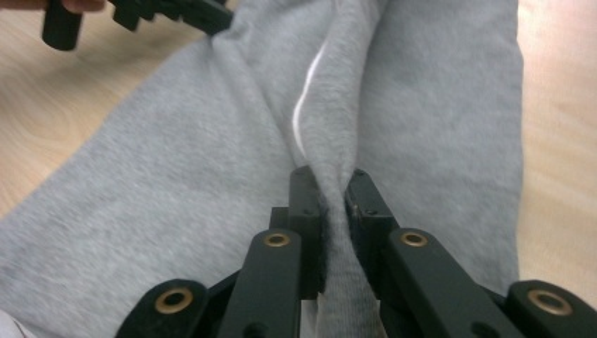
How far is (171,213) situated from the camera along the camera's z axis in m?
0.16

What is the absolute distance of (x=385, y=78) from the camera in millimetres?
197

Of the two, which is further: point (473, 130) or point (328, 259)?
point (473, 130)

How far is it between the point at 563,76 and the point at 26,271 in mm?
316

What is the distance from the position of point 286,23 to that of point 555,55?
7.22 inches

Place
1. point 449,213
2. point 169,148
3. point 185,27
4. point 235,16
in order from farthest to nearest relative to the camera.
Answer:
point 185,27, point 235,16, point 169,148, point 449,213

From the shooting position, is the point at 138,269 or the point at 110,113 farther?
the point at 110,113

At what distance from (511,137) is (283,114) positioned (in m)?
0.12

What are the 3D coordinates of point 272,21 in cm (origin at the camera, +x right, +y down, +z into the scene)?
(-2.0, -11.4, 23.7)

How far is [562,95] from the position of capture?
18.0 centimetres

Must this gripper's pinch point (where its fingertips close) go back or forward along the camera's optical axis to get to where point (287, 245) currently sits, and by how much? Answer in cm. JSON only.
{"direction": "back", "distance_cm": 4.4}

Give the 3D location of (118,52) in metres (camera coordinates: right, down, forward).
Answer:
(-0.158, -0.102, 0.268)

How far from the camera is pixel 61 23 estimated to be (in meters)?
0.24

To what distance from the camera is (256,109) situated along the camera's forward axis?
0.19 metres

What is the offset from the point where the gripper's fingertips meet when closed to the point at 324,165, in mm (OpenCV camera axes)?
(1, -8, 4)

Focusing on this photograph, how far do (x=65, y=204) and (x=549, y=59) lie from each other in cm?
31.0

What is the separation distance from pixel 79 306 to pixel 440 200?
160 millimetres

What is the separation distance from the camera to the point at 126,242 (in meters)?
0.15

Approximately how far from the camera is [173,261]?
13.7 cm

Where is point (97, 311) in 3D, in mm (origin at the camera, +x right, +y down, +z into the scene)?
(-80, 57, 122)

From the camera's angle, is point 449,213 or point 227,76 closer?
point 449,213

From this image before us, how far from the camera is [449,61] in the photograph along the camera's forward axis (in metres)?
0.19

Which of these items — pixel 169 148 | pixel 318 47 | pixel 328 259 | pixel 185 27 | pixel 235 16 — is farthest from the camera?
pixel 185 27

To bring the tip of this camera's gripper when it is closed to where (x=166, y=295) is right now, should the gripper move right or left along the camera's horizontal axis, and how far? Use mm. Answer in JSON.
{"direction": "left", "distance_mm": 34}

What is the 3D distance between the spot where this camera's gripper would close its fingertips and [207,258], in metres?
0.06

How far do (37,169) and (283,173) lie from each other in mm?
170

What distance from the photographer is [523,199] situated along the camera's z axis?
14.4 cm
